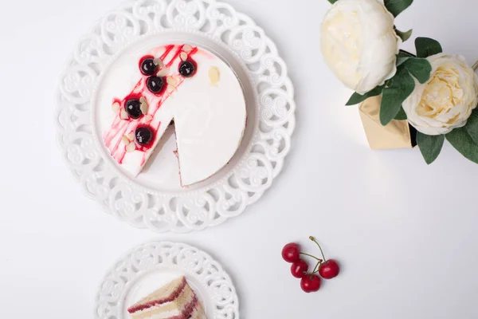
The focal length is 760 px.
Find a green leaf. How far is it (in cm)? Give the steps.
Location: (396, 95)
Opposite edges: (382, 124), (408, 72)
Apparent span = √((408 - 382)² + (124 - 72)²) = 58 px
True span ≈ 6.3 cm
Distance from the camera = focal length · true span / apparent span = 760 · 6.3 / 58 = 82.6 cm
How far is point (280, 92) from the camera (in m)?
1.075
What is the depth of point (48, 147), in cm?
112.7
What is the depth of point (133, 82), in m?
1.061
